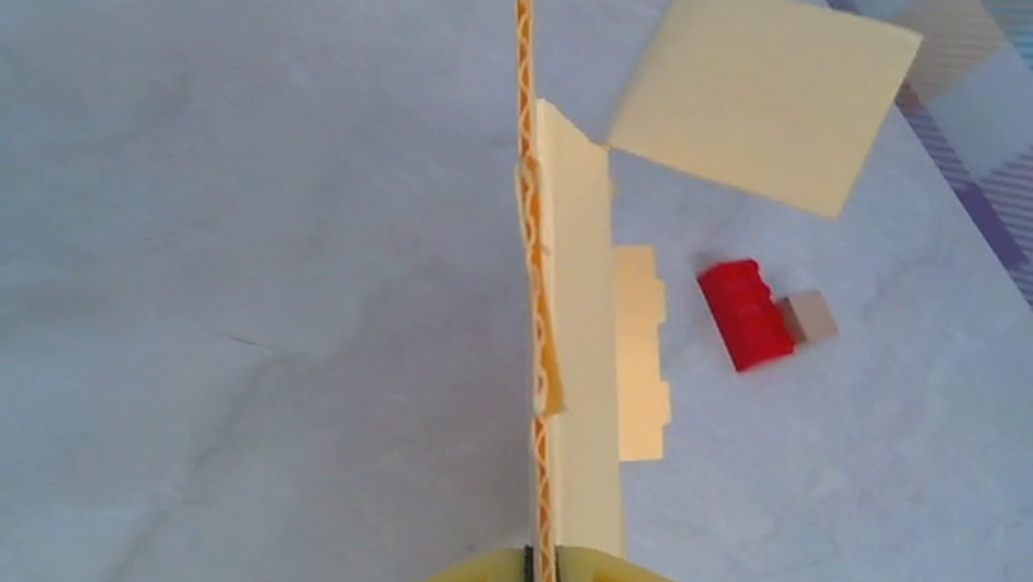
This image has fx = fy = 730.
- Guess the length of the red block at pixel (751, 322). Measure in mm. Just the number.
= 62
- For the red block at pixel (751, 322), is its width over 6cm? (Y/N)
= N.
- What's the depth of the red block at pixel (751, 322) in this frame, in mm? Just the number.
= 418
